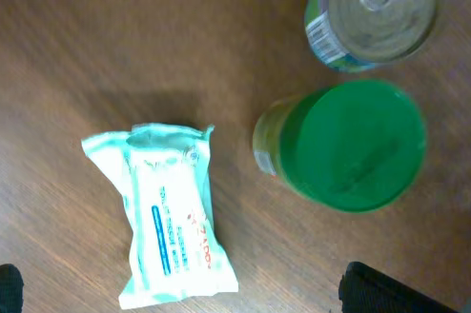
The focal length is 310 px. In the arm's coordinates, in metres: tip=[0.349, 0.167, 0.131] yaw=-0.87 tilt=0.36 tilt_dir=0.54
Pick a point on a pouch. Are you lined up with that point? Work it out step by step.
Pouch: at (170, 214)
Spot straight below the gripper: (181, 207)
Gap right in the picture ≈ -0.007 m
Gap up in the picture ≈ -0.004 m
Picture right, in the arm's axes = (cos(yaw), sin(yaw)) = (cos(-0.87), sin(-0.87)) = (0.645, -0.764)
Picture up, in the arm's axes = (-sin(yaw), cos(yaw)) = (0.764, 0.645)
Move = gap right · picture right + gap up · picture up = -0.007 · (0.645, -0.764) + (-0.004) · (0.764, 0.645) = (-0.008, 0.003) m
New position = tip + move = (0.349, 0.167) + (-0.008, 0.003) = (0.341, 0.170) m
Length of the move = √((-0.008)² + 0.003²) = 0.009 m
Lined up (within 0.02 m)? 0.009 < 0.02, so yes
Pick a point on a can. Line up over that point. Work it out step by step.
Can: at (368, 29)
Spot straight below the gripper: (181, 207)
Gap right in the picture ≈ 0.118 m
Gap up in the picture ≈ 0.115 m
Picture right, in the arm's axes = (cos(yaw), sin(yaw)) = (cos(-0.87), sin(-0.87)) = (0.645, -0.764)
Picture up, in the arm's axes = (-sin(yaw), cos(yaw)) = (0.764, 0.645)
Move = gap right · picture right + gap up · picture up = 0.118 · (0.645, -0.764) + 0.115 · (0.764, 0.645) = (0.164, -0.016) m
New position = tip + move = (0.349, 0.167) + (0.164, -0.016) = (0.513, 0.151) m
Length of the move = √(0.164² + (-0.016)²) = 0.165 m
Lined up before moving (within 0.02 m)? 0.165 ≥ 0.02, so no
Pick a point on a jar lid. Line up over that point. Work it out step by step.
Jar lid: at (354, 143)
Spot straight below the gripper: (181, 207)
Gap right in the picture ≈ 0.084 m
Gap up in the picture ≈ 0.043 m
Picture right, in the arm's axes = (cos(yaw), sin(yaw)) = (cos(-0.87), sin(-0.87)) = (0.645, -0.764)
Picture up, in the arm's axes = (-sin(yaw), cos(yaw)) = (0.764, 0.645)
Move = gap right · picture right + gap up · picture up = 0.084 · (0.645, -0.764) + 0.043 · (0.764, 0.645) = (0.087, -0.036) m
New position = tip + move = (0.349, 0.167) + (0.087, -0.036) = (0.436, 0.131) m
Length of the move = √(0.087² + (-0.036)²) = 0.094 m
Lined up before moving (within 0.02 m)? 0.094 ≥ 0.02, so no
